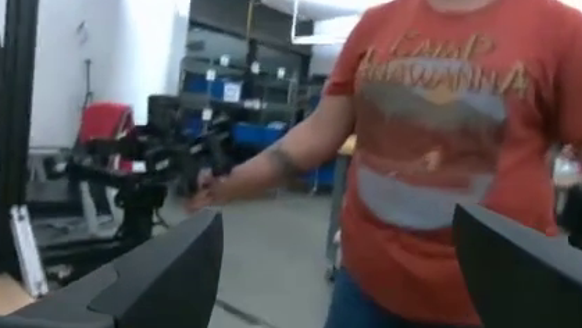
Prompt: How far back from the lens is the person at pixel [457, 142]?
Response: 63.8 centimetres.

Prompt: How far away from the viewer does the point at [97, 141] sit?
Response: Around 110.5 centimetres.

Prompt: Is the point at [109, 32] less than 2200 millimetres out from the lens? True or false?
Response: False.

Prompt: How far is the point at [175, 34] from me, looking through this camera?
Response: 524.2 centimetres, roughly.

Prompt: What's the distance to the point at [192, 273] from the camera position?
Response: Somewhere near 8.5 centimetres.

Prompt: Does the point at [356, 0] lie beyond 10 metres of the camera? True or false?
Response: False.

